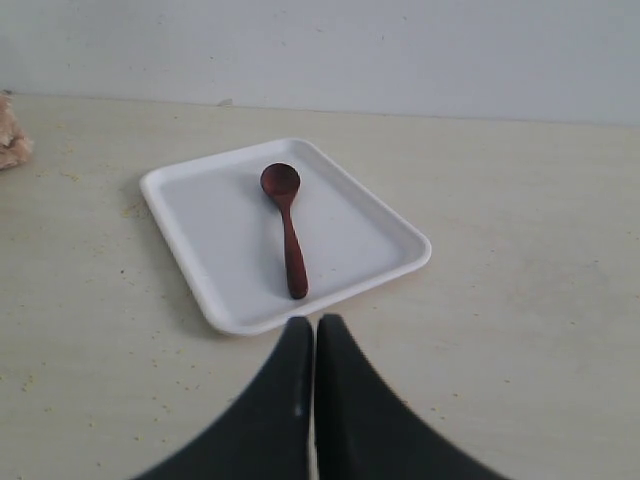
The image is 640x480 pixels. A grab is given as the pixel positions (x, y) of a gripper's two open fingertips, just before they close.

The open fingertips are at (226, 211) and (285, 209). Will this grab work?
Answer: No

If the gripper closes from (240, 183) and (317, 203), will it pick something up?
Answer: Yes

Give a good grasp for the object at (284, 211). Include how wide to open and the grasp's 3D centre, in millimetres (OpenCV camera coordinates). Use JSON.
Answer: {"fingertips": [[271, 227], [303, 226]], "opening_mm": 29, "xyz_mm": [-28, 8, 453]}

